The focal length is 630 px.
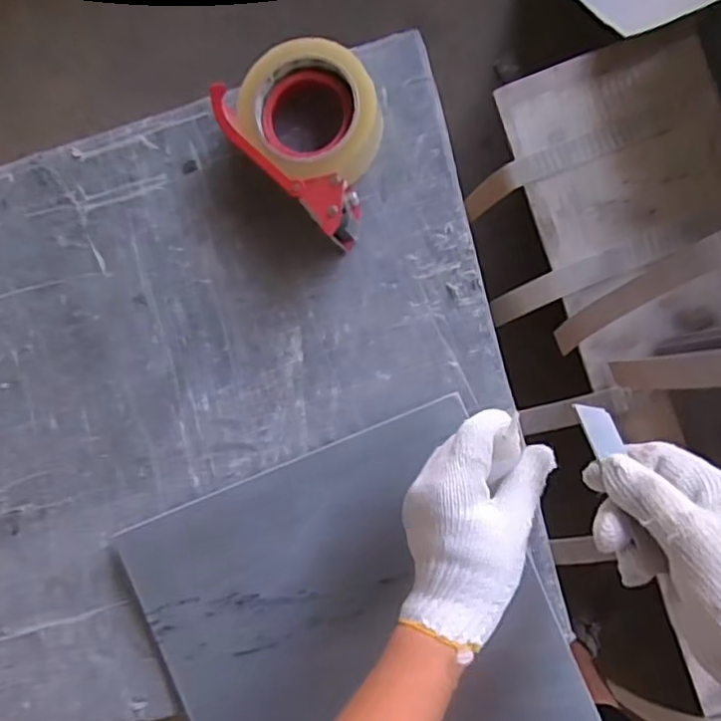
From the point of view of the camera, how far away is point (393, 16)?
44.16 inches

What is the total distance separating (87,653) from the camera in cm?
54.2

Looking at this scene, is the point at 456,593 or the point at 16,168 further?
the point at 16,168

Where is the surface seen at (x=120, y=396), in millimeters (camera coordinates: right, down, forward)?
(-206, 31, 544)

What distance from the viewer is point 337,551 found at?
19.22 inches

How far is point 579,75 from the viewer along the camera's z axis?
885mm

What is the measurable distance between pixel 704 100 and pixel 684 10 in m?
0.116

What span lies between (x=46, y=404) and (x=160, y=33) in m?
0.956

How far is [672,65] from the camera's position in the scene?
2.831 ft

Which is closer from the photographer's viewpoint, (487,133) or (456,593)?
(456,593)

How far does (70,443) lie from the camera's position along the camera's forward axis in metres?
0.550

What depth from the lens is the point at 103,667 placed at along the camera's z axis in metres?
0.538

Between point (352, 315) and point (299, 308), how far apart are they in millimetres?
45

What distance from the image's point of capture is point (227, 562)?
1.646ft

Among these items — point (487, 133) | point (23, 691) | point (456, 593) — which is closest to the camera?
point (456, 593)

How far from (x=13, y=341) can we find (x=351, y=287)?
0.308m

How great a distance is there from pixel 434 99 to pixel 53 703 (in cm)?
60.4

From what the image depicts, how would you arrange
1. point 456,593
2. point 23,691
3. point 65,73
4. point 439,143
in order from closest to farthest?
1. point 456,593
2. point 439,143
3. point 23,691
4. point 65,73

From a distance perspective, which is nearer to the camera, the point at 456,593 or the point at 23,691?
the point at 456,593

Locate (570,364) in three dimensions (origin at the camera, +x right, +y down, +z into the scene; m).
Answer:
(0.299, 0.006, 0.902)

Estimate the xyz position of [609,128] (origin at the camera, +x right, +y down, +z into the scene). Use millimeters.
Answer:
(348, -323, 882)

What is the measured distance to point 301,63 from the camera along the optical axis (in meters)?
0.484

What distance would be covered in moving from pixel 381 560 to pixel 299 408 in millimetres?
136
